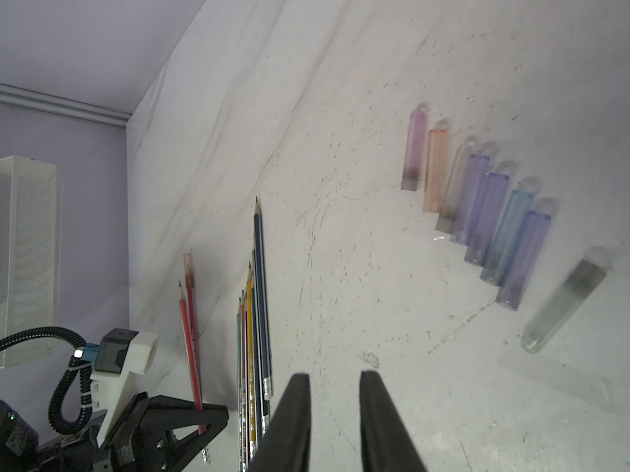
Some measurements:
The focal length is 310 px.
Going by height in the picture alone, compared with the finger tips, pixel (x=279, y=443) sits lower.
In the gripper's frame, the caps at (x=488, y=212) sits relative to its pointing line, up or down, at 1.5 cm up.
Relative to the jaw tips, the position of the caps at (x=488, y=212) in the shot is higher.
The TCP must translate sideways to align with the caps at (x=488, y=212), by 8.4 cm right.
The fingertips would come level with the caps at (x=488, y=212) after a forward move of 8.6 cm.
